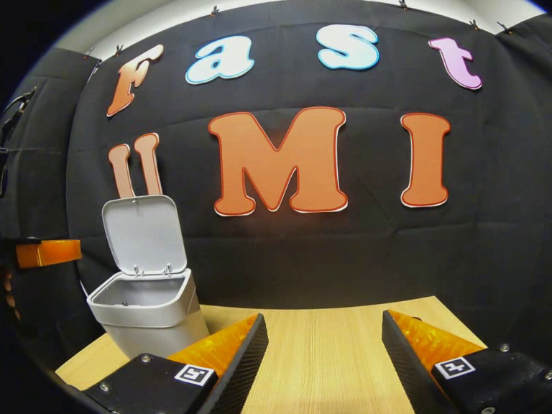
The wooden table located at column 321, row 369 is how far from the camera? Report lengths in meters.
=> approx. 0.381 meters
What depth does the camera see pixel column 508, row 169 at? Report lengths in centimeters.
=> approx. 45.6 centimeters
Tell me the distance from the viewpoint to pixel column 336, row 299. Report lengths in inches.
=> approx. 25.0 inches
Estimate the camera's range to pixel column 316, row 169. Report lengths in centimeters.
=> approx. 58.0 centimeters
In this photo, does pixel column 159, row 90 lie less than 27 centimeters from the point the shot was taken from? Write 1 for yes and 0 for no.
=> 0
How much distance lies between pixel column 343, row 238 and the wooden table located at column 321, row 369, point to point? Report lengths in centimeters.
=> approx. 38.6 centimeters
